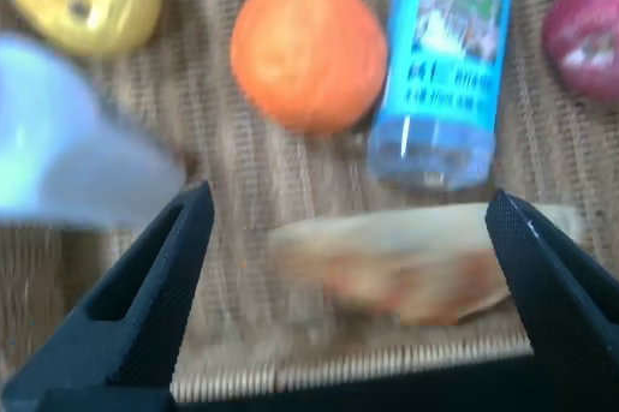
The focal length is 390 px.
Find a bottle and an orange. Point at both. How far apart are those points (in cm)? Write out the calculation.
Bottle: pixel (432, 137), depth ≈ 18.0 cm
Orange: pixel (308, 48), depth ≈ 16.4 cm
Offset across the image ≈ 6.6 cm
Depth offset = 18.0 − 16.4 = 1.6 cm
Distance = √(offset across the image² + depth offset²) = √(6.6² + 1.6²) = 6.8 cm
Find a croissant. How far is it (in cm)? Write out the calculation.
Location: (439, 262)
Opposite edges: (383, 212), (393, 314)
Span in pixels = √((393 − 383)² + (314 − 212)²) = 102 px
True span ≈ 5.5 cm
Distance from the camera = focal length × true span / span in pixels = 390 × 5.5 / 102 = 21.0 cm
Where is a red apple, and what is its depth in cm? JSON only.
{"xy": [618, 41], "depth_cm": 19.3}
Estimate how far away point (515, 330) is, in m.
0.178
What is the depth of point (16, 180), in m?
0.112
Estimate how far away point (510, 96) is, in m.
0.241
